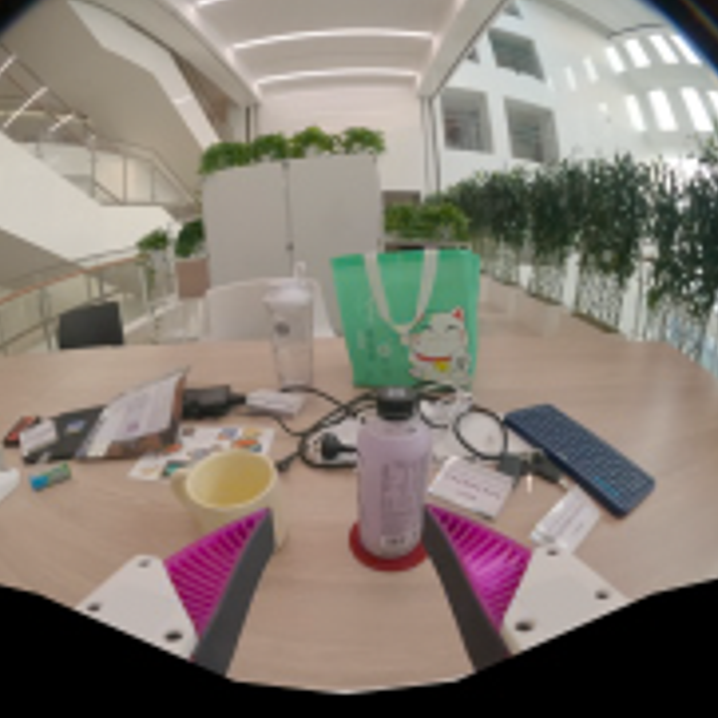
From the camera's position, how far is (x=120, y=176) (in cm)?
380.3

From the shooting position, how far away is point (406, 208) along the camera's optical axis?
274.6 centimetres

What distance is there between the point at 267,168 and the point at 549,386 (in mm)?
2853

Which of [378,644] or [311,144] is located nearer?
[378,644]

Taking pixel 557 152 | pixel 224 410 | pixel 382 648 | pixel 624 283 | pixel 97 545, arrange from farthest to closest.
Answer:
pixel 557 152, pixel 624 283, pixel 224 410, pixel 97 545, pixel 382 648

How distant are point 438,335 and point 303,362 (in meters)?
0.25

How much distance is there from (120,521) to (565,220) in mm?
3706

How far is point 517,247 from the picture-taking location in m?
3.75

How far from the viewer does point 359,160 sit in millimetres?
2594

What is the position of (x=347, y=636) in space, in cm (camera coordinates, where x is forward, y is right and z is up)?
(22.0, -0.8, -23.1)

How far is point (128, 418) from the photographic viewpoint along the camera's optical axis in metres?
0.53

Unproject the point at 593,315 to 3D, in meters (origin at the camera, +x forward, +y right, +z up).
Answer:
(2.800, 2.290, 0.460)

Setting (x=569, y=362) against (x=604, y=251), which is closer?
(x=569, y=362)

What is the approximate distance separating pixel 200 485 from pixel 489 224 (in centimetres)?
454.1

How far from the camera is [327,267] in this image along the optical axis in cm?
291.7

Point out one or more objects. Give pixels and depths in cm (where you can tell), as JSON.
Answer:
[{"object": "white chair", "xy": [255, 315], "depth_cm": 107.2}, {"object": "green bag", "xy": [406, 319], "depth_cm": 60.4}, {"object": "red coaster", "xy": [386, 565], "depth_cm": 29.5}, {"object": "yellow bowl", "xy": [232, 478], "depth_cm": 34.4}, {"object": "clear plastic bottle", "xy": [390, 474]}, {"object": "black keyboard", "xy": [581, 458], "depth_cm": 40.6}]

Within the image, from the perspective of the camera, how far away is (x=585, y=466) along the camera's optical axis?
38.9cm

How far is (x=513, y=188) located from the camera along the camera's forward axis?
3.42 metres
